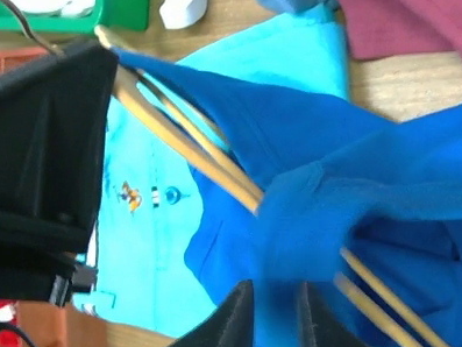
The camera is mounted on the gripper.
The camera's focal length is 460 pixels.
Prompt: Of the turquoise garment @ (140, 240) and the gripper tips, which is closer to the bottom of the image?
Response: The gripper tips.

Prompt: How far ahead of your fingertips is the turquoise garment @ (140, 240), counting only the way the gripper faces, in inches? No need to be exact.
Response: About 7in.

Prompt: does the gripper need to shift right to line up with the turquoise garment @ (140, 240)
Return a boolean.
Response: False

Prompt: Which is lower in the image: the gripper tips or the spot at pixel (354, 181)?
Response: The gripper tips.

